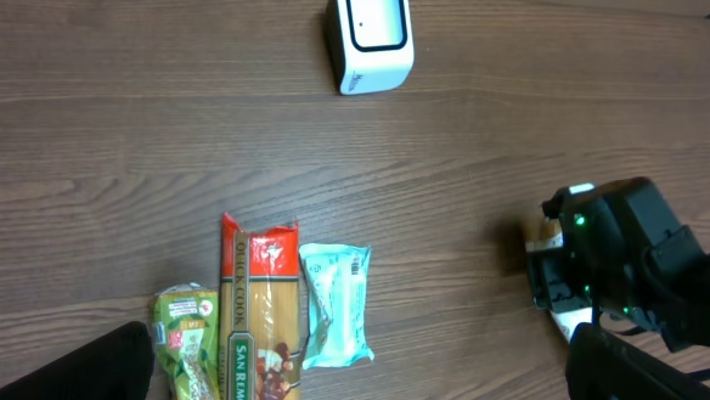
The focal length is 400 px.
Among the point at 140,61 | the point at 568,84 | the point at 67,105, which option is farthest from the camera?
the point at 568,84

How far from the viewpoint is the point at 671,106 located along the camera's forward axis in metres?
0.69

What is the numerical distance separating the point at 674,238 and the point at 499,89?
0.34 m

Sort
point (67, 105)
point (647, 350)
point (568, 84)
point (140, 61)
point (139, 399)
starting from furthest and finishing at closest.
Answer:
point (568, 84) → point (647, 350) → point (140, 61) → point (67, 105) → point (139, 399)

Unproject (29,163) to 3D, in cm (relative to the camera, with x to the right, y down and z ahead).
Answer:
(-32.4, -3.6, 38.7)

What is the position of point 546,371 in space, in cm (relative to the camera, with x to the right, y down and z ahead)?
(25.0, 22.4, 51.0)

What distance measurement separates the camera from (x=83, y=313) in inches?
14.72

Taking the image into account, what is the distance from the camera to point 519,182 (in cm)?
56.1

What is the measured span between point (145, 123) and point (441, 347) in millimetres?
427

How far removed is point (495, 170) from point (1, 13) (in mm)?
603

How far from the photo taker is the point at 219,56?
47.0cm

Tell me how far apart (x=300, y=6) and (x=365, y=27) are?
0.388ft

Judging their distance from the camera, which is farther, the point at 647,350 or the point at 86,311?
the point at 647,350

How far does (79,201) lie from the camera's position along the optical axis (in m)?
0.39

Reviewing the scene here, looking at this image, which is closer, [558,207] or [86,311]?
[86,311]

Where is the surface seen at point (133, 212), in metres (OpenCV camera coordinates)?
(-0.230, 0.013, 0.406)

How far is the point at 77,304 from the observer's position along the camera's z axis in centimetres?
37.4

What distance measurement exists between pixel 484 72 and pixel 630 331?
0.41 m

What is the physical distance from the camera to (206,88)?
457 millimetres

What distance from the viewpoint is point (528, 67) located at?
0.61 m

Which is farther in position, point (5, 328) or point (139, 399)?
point (5, 328)

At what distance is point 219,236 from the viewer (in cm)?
42.6

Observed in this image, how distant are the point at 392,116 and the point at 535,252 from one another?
243 millimetres
